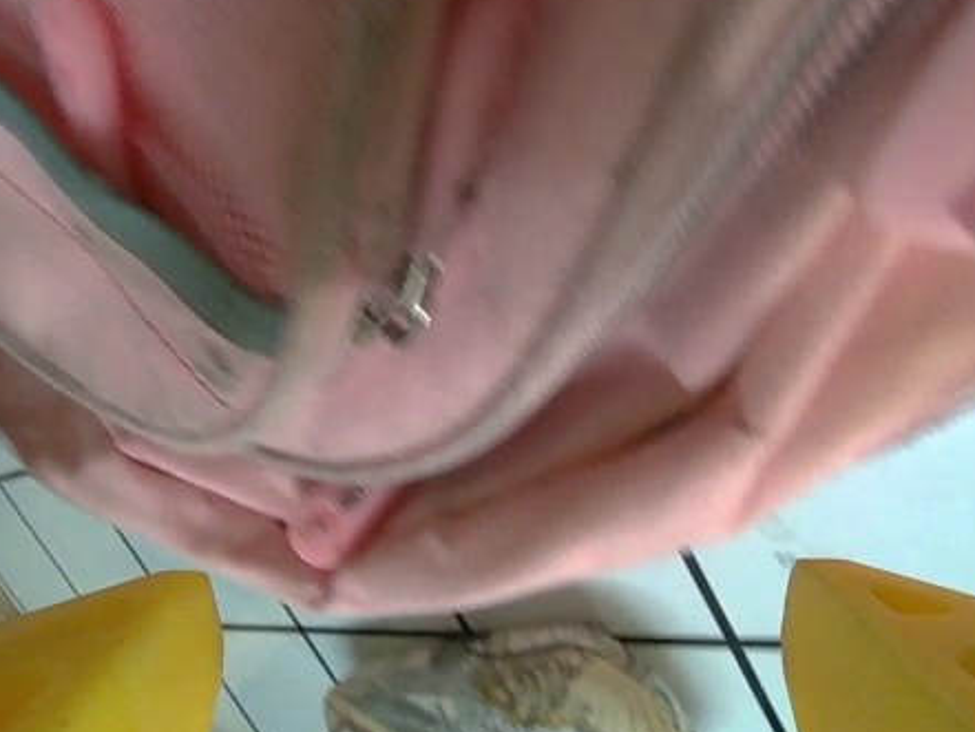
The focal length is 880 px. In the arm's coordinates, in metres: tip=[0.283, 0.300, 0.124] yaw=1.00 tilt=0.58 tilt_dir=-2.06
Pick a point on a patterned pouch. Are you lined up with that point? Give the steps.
Patterned pouch: pixel (511, 728)
Where the gripper would land: (652, 417)
Error right in the image ≈ -0.048 m
Error up in the image ≈ -0.156 m
Image right, in the arm's axes = (cos(yaw), sin(yaw)) = (cos(1.00), sin(1.00)) = (0.540, 0.841)
Image up, in the arm's axes = (-sin(yaw), cos(yaw)) = (-0.841, 0.540)
Move = error right · image right + error up · image up = -0.048 · (0.540, 0.841) + (-0.156) · (-0.841, 0.540) = (0.105, -0.125) m
Goal = tip + move = (0.283, 0.300) + (0.105, -0.125) = (0.388, 0.175) m
Length of the move = √(0.105² + (-0.125)²) = 0.163 m
Lined up (within 0.02 m)? 0.163 ≥ 0.02, so no
